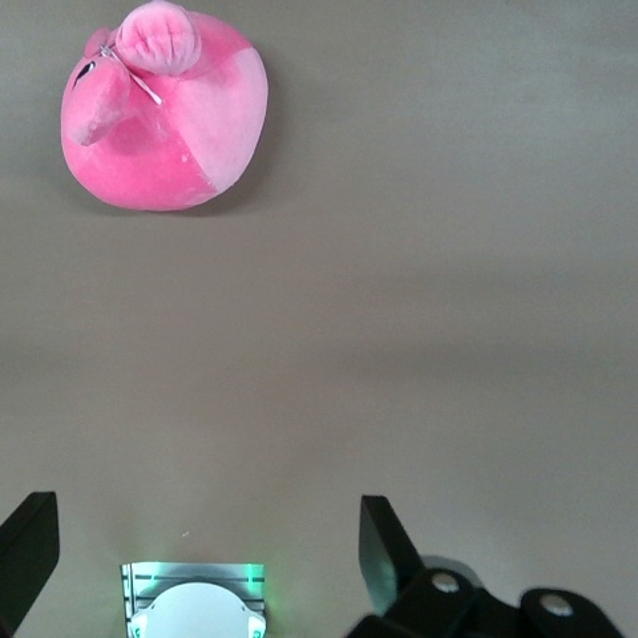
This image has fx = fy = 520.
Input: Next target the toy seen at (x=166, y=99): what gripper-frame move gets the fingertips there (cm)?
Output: left: 4.5 cm; up: 19.3 cm; forward: 22.6 cm
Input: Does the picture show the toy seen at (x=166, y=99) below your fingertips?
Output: no
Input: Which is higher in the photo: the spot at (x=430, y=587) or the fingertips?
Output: the fingertips
